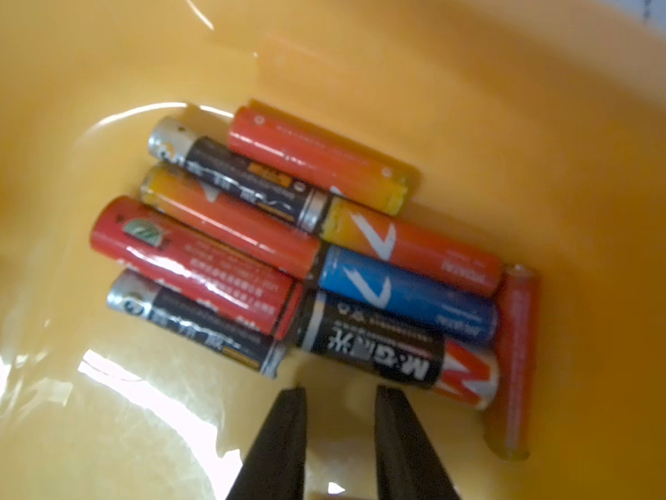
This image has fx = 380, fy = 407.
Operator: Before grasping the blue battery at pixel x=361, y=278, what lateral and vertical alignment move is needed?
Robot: 0.004 metres to the right, then 0.034 metres up
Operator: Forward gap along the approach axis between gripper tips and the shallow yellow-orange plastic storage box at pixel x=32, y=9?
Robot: 0.016 metres
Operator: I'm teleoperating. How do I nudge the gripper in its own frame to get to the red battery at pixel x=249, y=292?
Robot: 0.021 metres to the left, then 0.031 metres up, then 0.005 metres forward
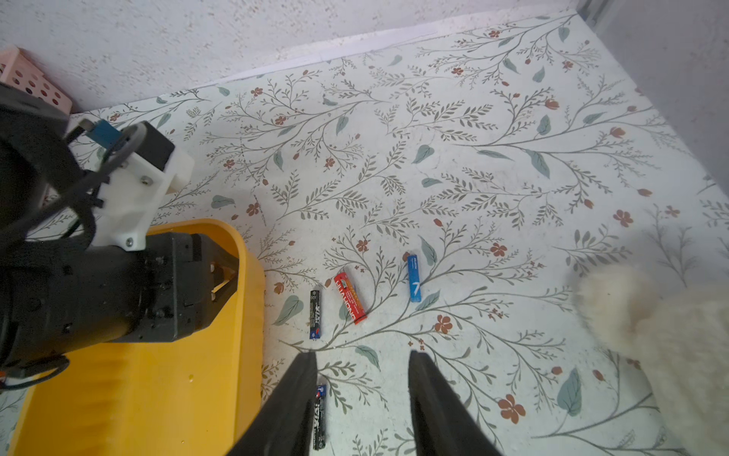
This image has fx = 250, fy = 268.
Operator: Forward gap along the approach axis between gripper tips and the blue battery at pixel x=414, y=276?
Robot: 0.138 metres
